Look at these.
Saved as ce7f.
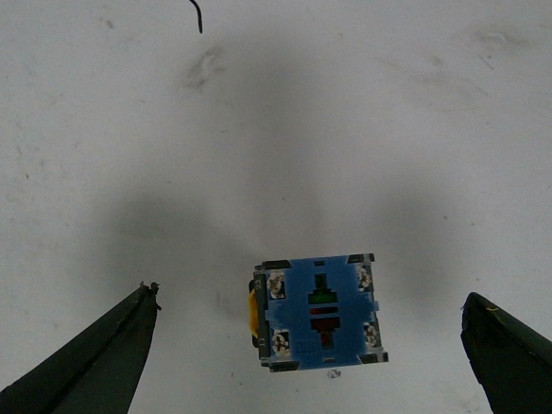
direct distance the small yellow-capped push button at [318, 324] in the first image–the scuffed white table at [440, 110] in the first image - 0.150 m
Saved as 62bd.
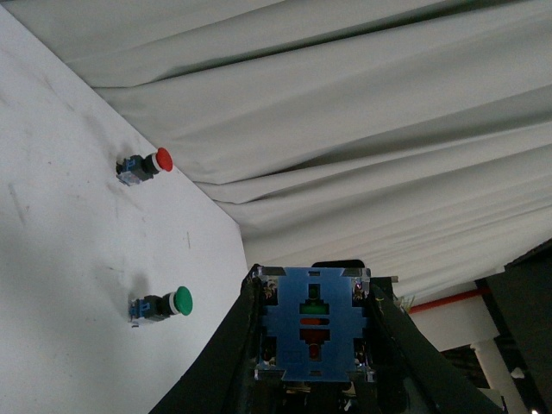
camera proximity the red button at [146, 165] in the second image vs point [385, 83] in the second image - The red button at [146, 165] in the second image
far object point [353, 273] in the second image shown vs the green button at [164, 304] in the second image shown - The green button at [164, 304] in the second image shown
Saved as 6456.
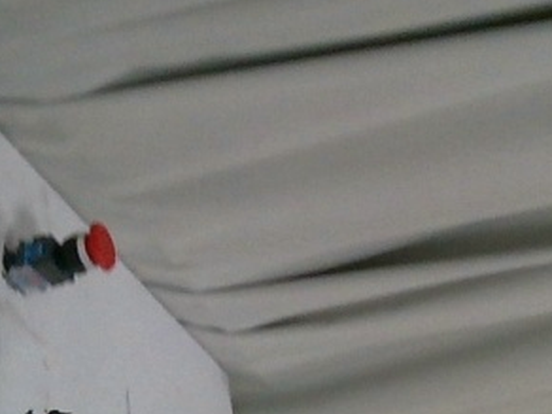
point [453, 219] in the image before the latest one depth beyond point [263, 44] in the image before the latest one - 0.716 m
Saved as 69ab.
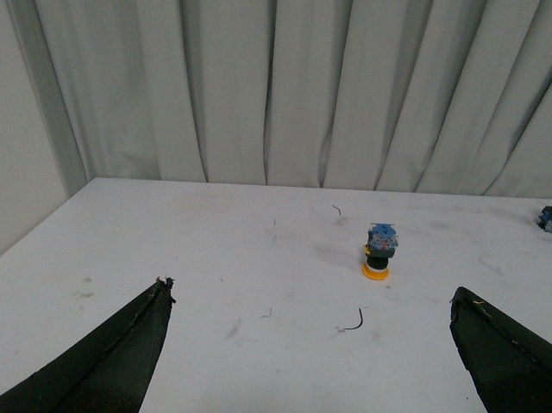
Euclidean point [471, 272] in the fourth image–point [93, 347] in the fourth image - 0.546 m
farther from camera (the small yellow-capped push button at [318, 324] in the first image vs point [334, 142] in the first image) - Point [334, 142] in the first image
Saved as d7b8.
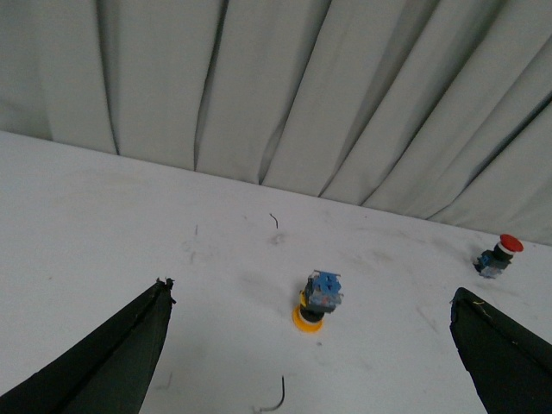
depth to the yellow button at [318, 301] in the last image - 0.368 m
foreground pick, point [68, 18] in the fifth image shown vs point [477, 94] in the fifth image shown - Point [68, 18] in the fifth image shown
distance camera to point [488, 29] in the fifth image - 0.433 m
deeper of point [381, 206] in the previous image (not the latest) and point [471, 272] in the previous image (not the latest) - Point [381, 206] in the previous image (not the latest)
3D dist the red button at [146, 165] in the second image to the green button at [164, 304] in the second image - 0.199 m
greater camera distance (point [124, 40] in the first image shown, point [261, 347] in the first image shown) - Point [124, 40] in the first image shown
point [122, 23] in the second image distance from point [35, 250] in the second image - 0.271 m
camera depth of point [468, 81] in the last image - 0.451 m
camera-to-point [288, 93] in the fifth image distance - 0.470 m
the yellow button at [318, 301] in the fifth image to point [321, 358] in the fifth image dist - 0.070 m
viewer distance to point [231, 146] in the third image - 0.617 m
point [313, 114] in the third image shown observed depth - 0.591 m
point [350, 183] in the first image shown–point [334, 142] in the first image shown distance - 0.023 m
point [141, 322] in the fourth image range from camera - 0.081 m
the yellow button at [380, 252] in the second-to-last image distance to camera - 0.459 m
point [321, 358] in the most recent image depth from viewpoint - 0.383 m
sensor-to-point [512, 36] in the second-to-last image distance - 0.511 m
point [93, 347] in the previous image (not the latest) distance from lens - 0.070 m
